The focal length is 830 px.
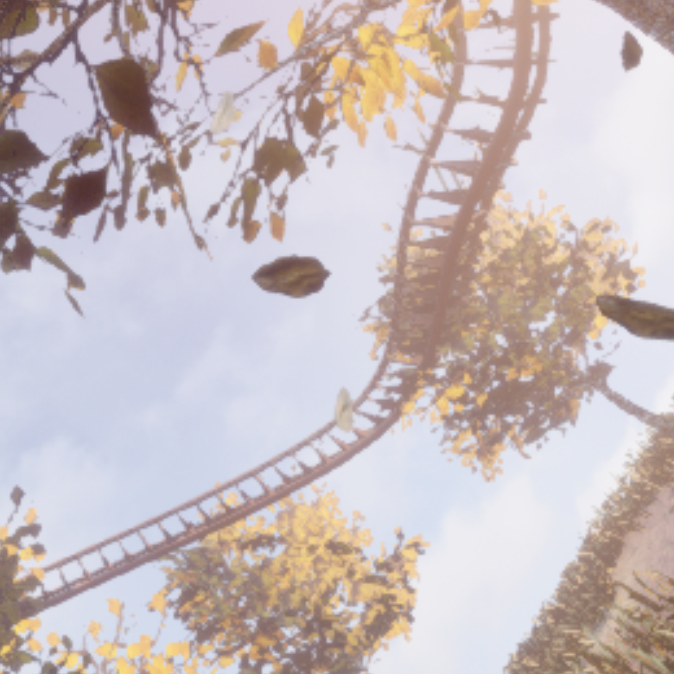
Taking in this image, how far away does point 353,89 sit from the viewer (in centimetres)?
1092

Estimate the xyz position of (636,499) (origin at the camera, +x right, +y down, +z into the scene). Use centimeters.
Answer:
(1008, 576, 3003)

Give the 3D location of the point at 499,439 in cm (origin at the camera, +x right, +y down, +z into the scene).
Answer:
(526, 361, 2901)

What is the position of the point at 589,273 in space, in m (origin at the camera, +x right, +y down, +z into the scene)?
(7.41, -1.79, 26.69)

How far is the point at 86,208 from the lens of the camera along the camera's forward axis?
4956 millimetres

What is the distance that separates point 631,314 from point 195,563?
114ft

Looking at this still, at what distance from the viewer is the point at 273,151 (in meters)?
8.09

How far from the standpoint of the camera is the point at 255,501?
3380cm

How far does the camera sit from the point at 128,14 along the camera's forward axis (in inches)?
387

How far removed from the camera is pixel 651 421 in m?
26.9

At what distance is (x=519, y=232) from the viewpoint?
27336mm

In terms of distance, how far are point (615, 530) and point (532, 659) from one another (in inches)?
220

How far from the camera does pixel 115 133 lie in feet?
24.0

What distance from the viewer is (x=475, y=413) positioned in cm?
2725
